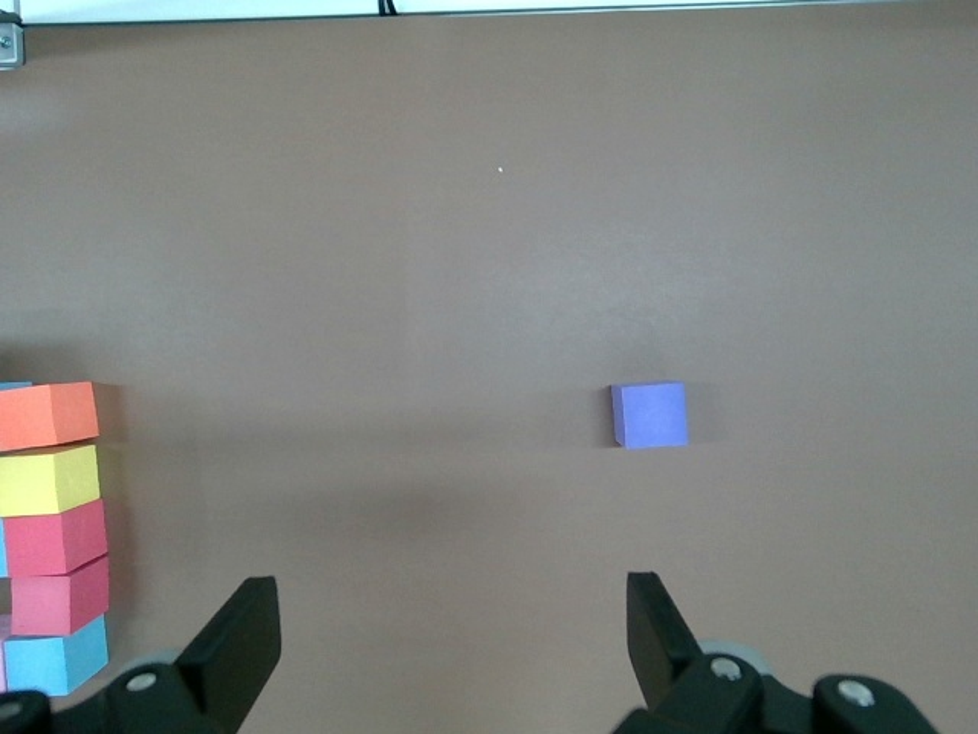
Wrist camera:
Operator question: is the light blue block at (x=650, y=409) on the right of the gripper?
yes

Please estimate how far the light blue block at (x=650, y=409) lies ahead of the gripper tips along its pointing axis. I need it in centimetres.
40.1 centimetres

